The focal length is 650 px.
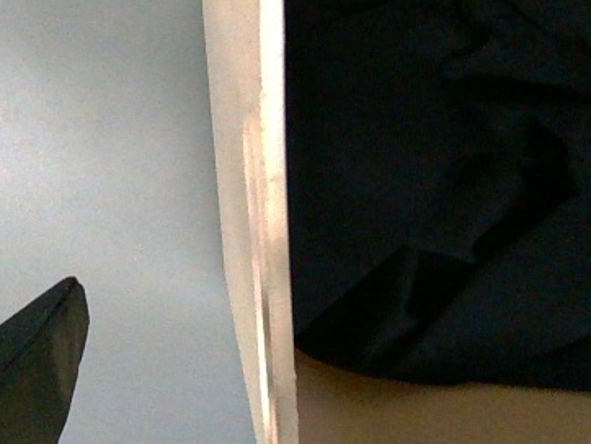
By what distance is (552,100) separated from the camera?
286 mm

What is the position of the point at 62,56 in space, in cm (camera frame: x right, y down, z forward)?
(-10.3, -7.3, 28.3)

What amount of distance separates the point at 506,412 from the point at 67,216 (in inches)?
8.59

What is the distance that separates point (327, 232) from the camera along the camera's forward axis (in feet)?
0.944

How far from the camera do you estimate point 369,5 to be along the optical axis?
11.05 inches

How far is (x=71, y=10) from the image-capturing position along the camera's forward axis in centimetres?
27.9

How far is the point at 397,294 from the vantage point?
29.7 cm

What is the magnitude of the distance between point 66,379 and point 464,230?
229 millimetres

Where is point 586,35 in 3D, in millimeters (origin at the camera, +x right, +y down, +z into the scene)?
(127, -81, 280)

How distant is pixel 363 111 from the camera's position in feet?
0.930

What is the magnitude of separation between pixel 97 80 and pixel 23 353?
0.230 m

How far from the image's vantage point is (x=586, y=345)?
304 millimetres

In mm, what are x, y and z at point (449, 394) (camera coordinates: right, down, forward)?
(71, 79, 305)

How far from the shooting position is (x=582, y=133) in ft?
0.933

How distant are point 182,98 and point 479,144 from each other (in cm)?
13.7

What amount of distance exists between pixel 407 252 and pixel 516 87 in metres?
0.088

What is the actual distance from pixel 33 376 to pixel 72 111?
0.749 feet

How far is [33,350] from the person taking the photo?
3.28 inches
